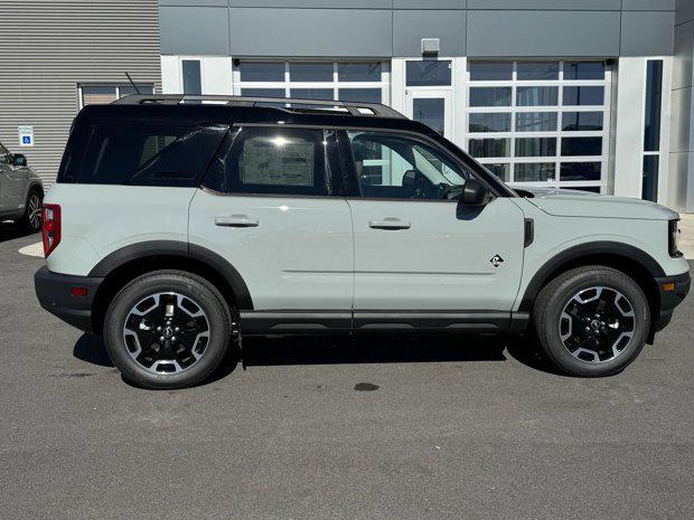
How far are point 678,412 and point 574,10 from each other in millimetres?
12591

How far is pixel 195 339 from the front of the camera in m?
4.38

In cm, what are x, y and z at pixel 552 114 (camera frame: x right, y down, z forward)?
(476, -337, 1496)

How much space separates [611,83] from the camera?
15.0 metres

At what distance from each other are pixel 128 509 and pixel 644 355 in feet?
13.5

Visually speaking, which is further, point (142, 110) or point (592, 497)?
point (142, 110)

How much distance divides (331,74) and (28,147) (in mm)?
7369

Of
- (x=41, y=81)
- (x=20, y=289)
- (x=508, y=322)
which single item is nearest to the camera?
(x=508, y=322)

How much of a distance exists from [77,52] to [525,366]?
13704mm

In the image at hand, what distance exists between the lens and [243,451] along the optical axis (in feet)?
11.5

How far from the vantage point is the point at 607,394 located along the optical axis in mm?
4342

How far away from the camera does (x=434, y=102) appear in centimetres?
1464

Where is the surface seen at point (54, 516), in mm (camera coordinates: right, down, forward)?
(-1300, 1139, 2879)

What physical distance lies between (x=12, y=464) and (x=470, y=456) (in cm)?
239

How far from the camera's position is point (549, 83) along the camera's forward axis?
48.7 feet

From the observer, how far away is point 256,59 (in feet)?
46.9

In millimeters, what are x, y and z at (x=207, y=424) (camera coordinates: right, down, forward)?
(-832, 983, 3867)

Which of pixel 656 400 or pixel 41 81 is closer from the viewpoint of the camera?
pixel 656 400

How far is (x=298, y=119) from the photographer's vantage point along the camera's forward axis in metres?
4.46

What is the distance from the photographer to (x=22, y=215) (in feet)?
39.7

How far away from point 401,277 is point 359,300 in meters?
0.32

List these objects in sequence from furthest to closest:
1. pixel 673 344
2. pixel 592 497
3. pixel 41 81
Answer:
pixel 41 81, pixel 673 344, pixel 592 497

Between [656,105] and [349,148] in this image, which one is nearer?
[349,148]
